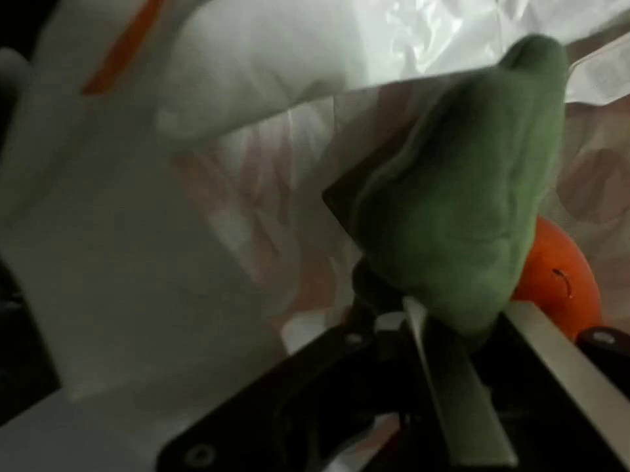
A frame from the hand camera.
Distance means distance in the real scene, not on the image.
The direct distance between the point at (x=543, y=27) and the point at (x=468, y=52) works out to 1.2 inches.
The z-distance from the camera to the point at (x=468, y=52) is 7.2 inches.
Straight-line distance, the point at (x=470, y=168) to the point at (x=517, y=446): 2.1 inches.
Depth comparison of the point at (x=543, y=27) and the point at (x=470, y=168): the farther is the point at (x=543, y=27).
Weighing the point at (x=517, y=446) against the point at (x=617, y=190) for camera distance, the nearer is the point at (x=517, y=446).
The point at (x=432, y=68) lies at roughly 7.3 inches from the camera.
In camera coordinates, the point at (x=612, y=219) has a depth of 10.4 inches.
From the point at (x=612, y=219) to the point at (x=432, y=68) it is 6.2 inches.
